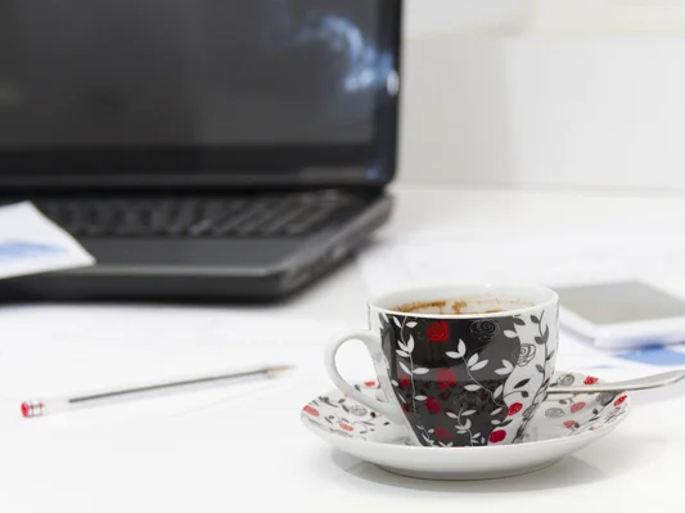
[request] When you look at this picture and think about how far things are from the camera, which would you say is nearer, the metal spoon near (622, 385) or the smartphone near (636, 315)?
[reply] the metal spoon
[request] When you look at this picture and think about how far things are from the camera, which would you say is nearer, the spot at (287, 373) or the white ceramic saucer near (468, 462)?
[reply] the white ceramic saucer near (468, 462)
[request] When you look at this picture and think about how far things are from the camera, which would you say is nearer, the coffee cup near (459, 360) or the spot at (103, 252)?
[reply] the coffee cup near (459, 360)
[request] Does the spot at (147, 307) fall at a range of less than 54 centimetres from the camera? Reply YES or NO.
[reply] NO
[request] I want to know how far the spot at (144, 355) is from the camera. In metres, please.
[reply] 0.902 metres
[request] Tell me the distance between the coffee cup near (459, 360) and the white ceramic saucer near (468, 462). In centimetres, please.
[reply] 5.2 centimetres
